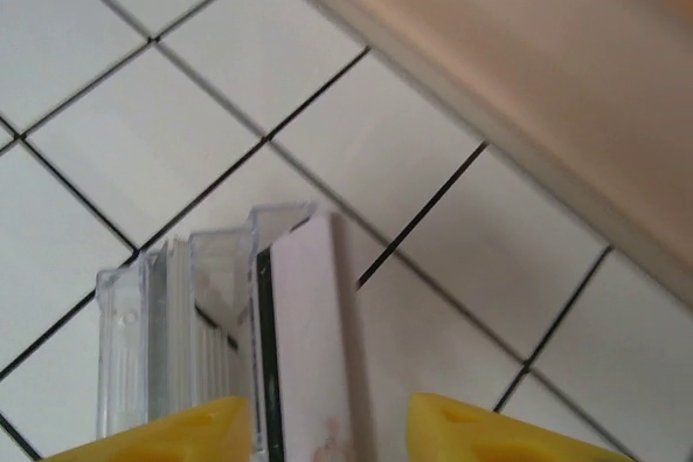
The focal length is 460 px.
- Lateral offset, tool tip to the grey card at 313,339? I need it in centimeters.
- 0.4 centimeters left
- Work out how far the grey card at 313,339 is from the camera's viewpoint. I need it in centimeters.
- 13.9 centimeters
